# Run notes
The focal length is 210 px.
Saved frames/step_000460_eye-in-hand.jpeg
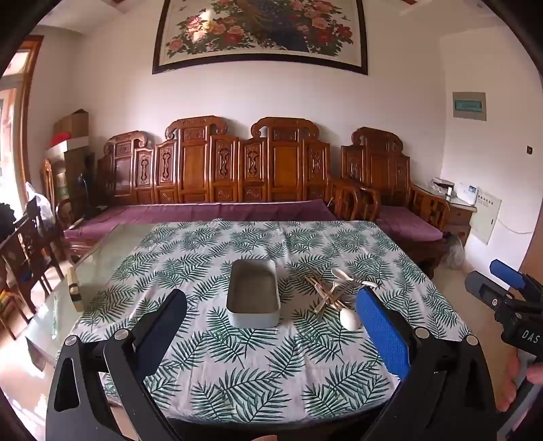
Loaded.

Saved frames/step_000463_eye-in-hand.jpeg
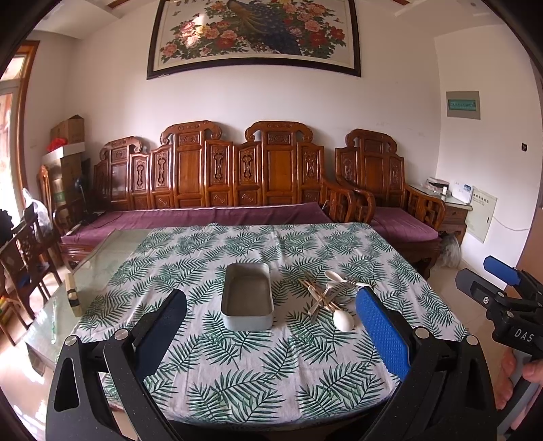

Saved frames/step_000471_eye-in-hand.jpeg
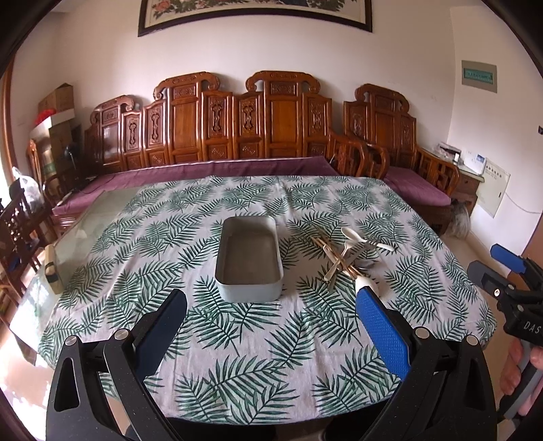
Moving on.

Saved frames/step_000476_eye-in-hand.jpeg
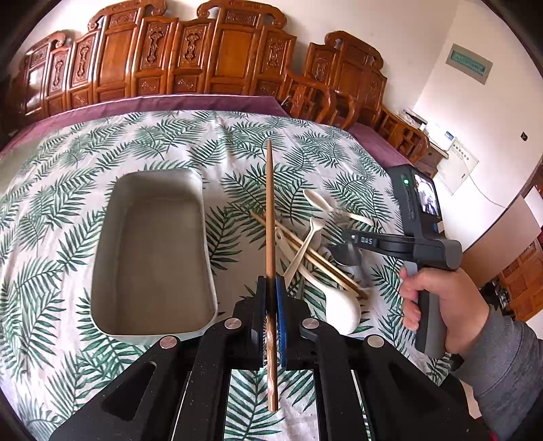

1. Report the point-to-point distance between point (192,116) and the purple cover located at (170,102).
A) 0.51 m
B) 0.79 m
A
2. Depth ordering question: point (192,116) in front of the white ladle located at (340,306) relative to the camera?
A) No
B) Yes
A
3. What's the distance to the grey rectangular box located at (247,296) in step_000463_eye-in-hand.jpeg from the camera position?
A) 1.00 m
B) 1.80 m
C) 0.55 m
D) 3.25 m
C
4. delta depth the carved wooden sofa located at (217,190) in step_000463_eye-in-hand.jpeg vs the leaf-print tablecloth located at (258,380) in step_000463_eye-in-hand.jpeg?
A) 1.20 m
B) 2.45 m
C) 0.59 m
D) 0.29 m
A
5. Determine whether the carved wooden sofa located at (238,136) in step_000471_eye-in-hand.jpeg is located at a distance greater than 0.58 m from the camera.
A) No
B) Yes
B
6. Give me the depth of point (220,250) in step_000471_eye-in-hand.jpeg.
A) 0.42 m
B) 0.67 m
A
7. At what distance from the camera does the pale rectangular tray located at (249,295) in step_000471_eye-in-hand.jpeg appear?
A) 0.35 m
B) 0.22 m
A
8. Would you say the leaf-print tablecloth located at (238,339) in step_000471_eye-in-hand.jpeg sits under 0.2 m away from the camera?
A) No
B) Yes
A
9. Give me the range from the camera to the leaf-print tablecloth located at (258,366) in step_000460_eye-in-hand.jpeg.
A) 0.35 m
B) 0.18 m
A
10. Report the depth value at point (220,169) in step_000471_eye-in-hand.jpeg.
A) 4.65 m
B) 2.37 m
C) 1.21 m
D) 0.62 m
C
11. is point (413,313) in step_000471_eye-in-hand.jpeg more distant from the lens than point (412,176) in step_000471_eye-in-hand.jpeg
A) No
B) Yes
A
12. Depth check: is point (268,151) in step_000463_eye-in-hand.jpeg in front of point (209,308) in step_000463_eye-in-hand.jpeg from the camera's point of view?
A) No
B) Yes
A
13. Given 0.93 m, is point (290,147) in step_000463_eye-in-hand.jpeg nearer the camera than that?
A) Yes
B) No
B
